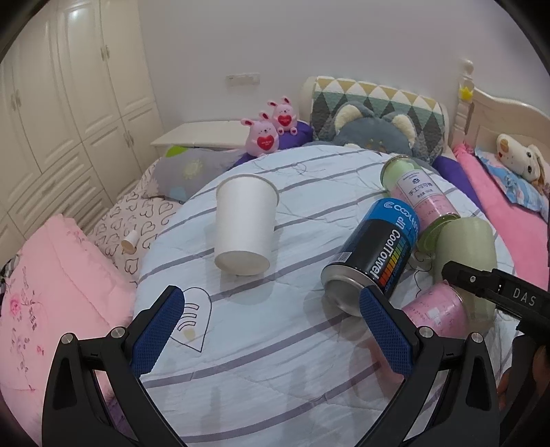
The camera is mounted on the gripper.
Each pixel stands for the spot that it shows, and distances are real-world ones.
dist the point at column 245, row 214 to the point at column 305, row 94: 37 in.
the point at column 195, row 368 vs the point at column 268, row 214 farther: The point at column 268, row 214.
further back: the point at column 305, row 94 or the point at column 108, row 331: The point at column 305, row 94.
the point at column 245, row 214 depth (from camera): 8 in.
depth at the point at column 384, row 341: 3 in.
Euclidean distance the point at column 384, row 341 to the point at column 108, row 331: 22 in.
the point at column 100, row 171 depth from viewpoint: 47 in.
